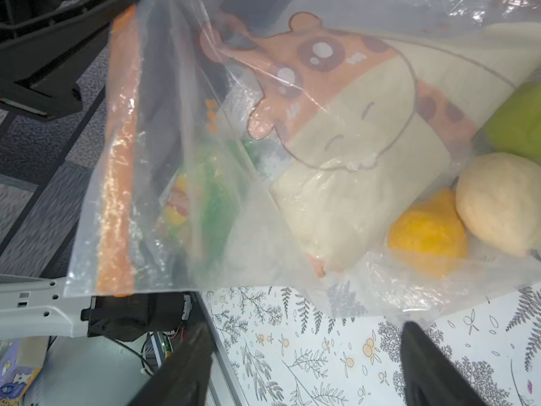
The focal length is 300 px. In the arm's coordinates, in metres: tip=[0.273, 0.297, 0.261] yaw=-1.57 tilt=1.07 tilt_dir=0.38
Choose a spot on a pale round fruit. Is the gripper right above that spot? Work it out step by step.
Pale round fruit: pixel (504, 190)
Where the gripper would land: (455, 343)
Gap right in the picture ≈ 0.068 m
Gap up in the picture ≈ 0.080 m
Picture right, in the arm's axes = (cos(yaw), sin(yaw)) = (cos(-1.57), sin(-1.57)) = (0.001, -1.000)
Picture up, in the arm's axes = (-sin(yaw), cos(yaw)) = (1.000, 0.001)
Move = gap right * picture right + gap up * picture up = 0.068 * (0.001, -1.000) + 0.080 * (1.000, 0.001) = (0.080, -0.068) m
Target = tip + move = (0.273, 0.297) + (0.080, -0.068) = (0.353, 0.229) m
Length of the move = sqrt(0.080^2 + (-0.068)^2) = 0.105 m
Lined up (within 0.02 m)? 0.105 >= 0.02, so no
